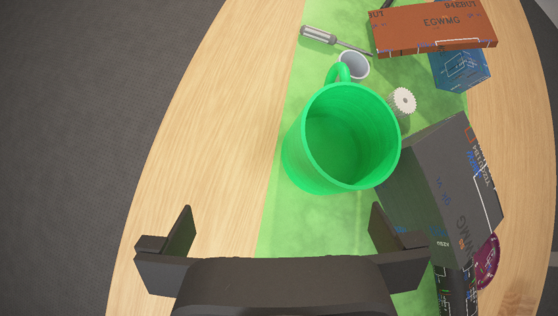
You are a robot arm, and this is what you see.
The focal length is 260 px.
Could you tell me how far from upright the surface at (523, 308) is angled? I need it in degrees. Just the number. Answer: 90
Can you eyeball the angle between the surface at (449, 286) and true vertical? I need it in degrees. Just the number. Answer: 29
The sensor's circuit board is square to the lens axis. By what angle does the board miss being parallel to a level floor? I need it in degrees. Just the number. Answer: 14
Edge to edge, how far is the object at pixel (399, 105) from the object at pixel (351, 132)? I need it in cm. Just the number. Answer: 6.4
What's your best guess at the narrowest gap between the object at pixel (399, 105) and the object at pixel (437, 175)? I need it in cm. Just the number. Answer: 2.2
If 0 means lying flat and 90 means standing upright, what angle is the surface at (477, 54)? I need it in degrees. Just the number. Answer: 0
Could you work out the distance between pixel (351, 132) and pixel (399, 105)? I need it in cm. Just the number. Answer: 7.3
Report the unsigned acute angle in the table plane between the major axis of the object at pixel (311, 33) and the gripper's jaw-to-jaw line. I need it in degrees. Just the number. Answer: 15
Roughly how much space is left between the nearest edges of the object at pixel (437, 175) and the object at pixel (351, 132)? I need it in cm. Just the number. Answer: 0.5
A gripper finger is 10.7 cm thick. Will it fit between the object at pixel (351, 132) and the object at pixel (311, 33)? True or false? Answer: false
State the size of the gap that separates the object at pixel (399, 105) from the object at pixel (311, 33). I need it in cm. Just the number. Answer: 5.1
